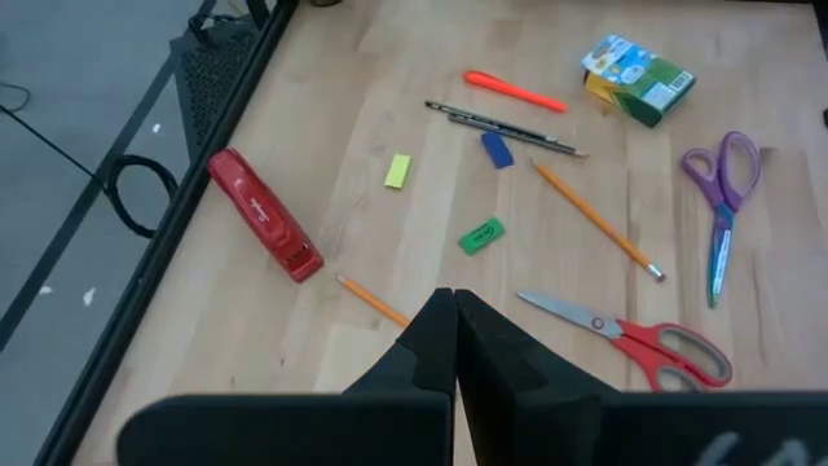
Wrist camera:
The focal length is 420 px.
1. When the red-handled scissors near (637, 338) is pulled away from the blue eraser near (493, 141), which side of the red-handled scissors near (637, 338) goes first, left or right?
right
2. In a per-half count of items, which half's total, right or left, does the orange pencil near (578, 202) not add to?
left
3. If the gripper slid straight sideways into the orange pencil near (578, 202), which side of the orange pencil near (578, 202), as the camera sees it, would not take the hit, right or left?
right
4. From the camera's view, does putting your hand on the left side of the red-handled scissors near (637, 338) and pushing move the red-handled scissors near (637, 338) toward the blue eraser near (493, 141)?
no
